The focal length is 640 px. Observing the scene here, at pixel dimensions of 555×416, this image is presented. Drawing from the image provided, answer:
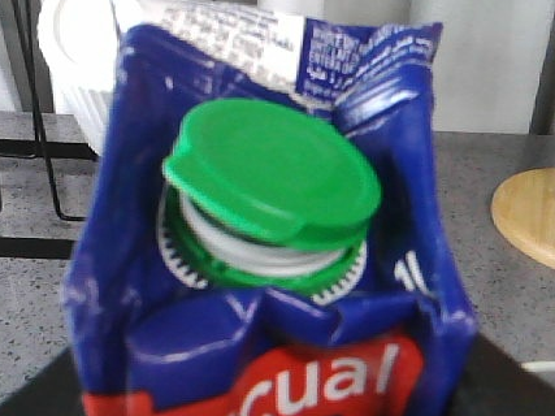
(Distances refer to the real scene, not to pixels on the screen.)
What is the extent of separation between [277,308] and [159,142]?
2.7 cm

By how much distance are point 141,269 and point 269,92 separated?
0.037 m

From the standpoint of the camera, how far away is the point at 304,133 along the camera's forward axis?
87mm

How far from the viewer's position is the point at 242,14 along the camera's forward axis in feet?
0.320

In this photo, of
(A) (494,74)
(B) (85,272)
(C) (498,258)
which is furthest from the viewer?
(A) (494,74)

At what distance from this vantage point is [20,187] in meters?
0.453

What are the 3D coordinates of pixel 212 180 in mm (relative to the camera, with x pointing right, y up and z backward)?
(-8, 3, -74)

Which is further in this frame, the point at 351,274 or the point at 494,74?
the point at 494,74

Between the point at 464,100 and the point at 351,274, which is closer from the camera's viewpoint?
the point at 351,274

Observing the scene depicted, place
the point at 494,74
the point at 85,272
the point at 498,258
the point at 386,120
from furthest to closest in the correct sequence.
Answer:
1. the point at 494,74
2. the point at 498,258
3. the point at 386,120
4. the point at 85,272

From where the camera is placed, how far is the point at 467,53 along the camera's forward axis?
1.721 ft

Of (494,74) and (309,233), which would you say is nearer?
(309,233)

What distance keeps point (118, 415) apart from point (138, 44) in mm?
47

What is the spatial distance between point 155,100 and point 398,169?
34 millimetres

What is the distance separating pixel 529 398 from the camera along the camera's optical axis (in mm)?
77

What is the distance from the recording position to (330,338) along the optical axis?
7.5cm

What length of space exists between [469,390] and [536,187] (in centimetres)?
41.7

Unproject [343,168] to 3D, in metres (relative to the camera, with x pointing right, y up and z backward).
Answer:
(0.009, 0.005, -0.084)

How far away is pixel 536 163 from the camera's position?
1.696 ft

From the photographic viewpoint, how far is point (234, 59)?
0.313ft

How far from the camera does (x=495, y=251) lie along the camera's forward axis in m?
0.414

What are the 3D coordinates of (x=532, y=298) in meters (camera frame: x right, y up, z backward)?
(0.148, -0.052, -0.374)

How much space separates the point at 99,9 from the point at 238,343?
0.274 meters
